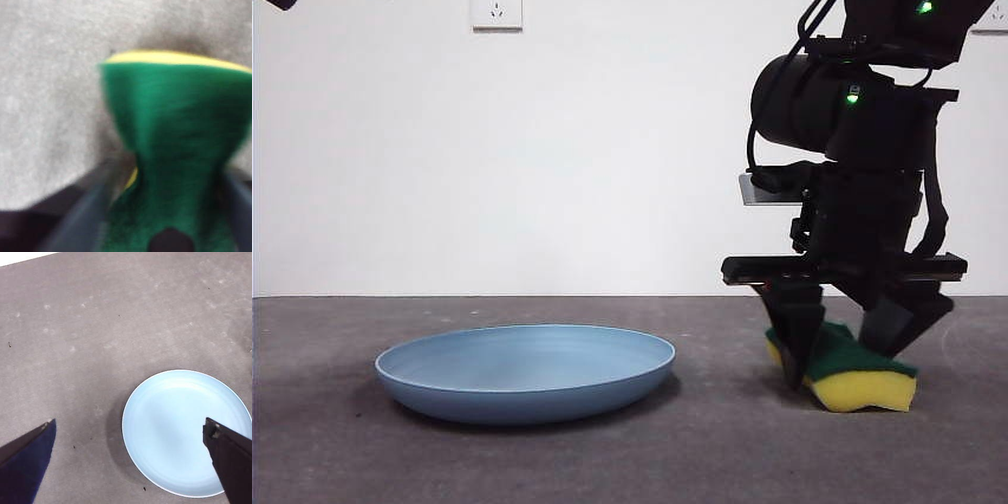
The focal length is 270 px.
Up/down (gripper camera) from the tool axis to the cloth at [183, 145] = up
